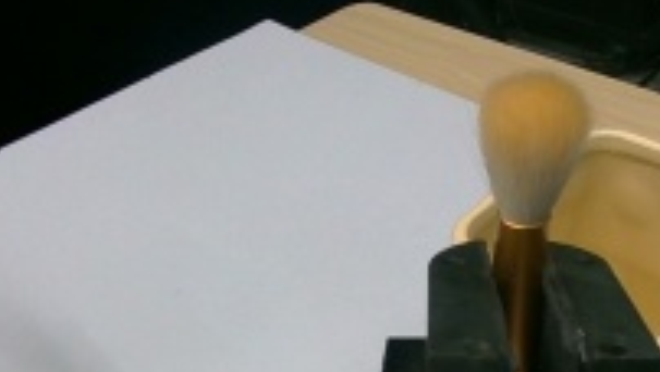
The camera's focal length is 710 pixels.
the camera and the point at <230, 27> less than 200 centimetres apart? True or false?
True.
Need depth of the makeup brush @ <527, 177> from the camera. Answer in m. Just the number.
0.083
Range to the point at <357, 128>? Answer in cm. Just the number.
48.5
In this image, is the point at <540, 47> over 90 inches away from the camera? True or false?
False.
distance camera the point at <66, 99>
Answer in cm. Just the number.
118.1
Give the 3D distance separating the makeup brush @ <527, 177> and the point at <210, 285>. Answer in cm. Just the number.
32.7
